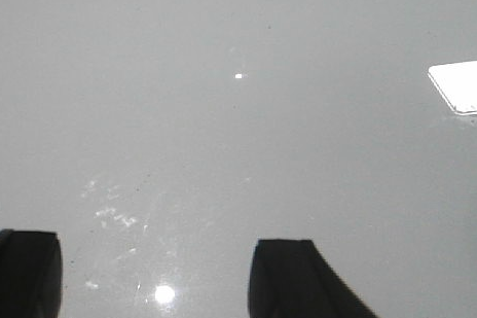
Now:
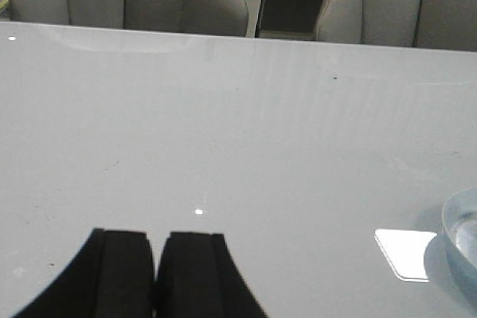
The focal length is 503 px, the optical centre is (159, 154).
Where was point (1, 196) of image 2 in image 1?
hidden
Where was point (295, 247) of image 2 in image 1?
[367, 269]
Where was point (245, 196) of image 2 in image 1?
[301, 198]
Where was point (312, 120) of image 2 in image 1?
[367, 60]
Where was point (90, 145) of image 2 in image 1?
[120, 150]
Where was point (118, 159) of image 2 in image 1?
[153, 165]
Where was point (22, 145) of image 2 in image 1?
[47, 164]
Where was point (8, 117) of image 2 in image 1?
[26, 123]
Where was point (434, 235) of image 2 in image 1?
out of view
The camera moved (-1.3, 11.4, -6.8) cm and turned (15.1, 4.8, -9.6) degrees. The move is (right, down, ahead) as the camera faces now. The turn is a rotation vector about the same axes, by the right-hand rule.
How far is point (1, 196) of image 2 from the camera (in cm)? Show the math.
Same point in image 1: hidden, so can't triangulate
Depth ≈ 42.1 cm
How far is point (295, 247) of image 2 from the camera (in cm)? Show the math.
Same point in image 1: (367, 269)
Lens distortion: small
With the camera's turn undone = (367, 269) rotated by (-15.1, -4.8, 9.6) degrees = (304, 448)
Disparity in y = 448 − 247 = 201 px
Pixels from centre = 448 − 154 = 294 px
Depth = (focal length × move down − pixels from centre × move ahead) / disparity = (503 × 11.4 − 294 × (-6.8)) / 201 = (5734.2 − (-1999.2)) / 201 = 7733.4 / 201 = 38.5 cm
